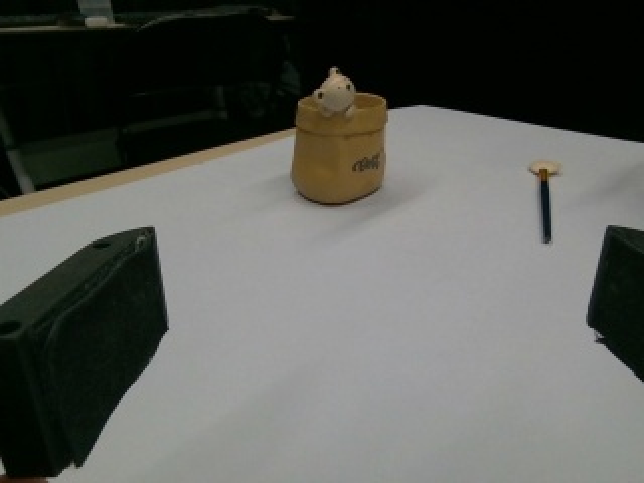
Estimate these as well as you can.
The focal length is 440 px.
How far does the camera sit from the spot at pixel (361, 260)?
Answer: 291 mm.
Estimate the distance that separates the spot at pixel (11, 135) and the spot at pixel (149, 162).
Answer: About 578 mm apart.
Range to the spot at pixel (421, 407)?
Answer: I'd estimate 185 mm.
Give me the depth of the spot at pixel (481, 296).
Answer: That's 253 mm.
What depth would a depth sensor at the camera report for the spot at pixel (11, 91)?
Answer: That's 1557 mm.
What's the distance from my viewpoint to the spot at pixel (584, 254)?
Answer: 289 mm or so.
